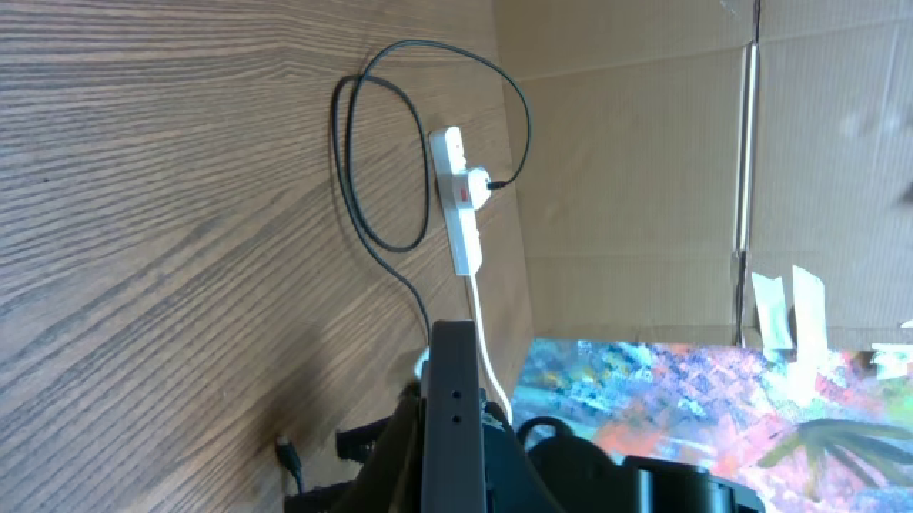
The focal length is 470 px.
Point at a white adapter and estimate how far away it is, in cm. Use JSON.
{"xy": [464, 191], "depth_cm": 59.7}
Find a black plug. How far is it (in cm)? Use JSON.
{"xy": [287, 455], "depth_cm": 33.9}
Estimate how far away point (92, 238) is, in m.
0.227
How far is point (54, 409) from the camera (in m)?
0.210
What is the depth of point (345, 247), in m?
0.424
